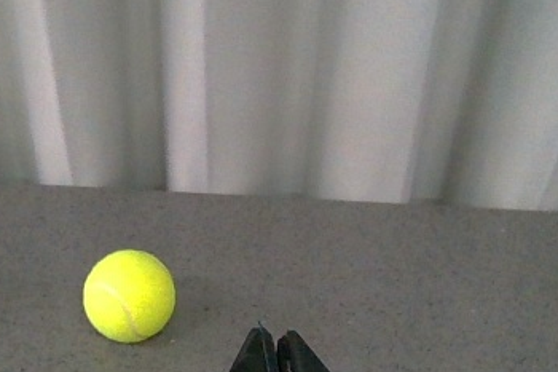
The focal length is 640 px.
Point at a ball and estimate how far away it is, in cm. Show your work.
Pixel: (128, 289)
Edges: (129, 249), (129, 342)
Size in pixels = 342 - 249 = 93 px
True size ~ 6.7 cm
Depth = focal length * true size / size in pixels = 640 * 6.7 / 93 = 46.1 cm
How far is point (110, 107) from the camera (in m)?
0.642
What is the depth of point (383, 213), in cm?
64.8
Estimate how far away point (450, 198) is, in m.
0.687
